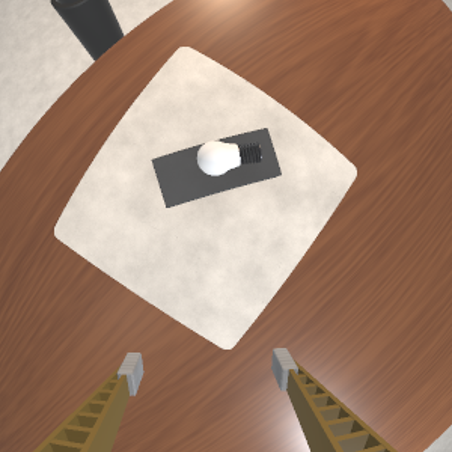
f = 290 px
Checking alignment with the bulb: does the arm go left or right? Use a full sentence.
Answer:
Horizontally, the bulb is offset from the gripper to the right.
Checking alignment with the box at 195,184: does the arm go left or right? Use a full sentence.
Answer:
Horizontally, the box is offset from the gripper to the left.
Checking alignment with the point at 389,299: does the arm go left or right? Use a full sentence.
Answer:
Horizontally, the point at 389,299 is offset from the gripper to the right.
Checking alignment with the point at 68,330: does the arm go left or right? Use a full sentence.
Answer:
Horizontally, the point at 68,330 is offset from the gripper to the left.
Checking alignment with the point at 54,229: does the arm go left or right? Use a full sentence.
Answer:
Horizontally, the point at 54,229 is offset from the gripper to the left.
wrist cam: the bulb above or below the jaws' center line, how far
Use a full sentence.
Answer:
In the eye-in-hand camera, the up/down gap between the gripper's aim and the bulb is 0.128 metres up.
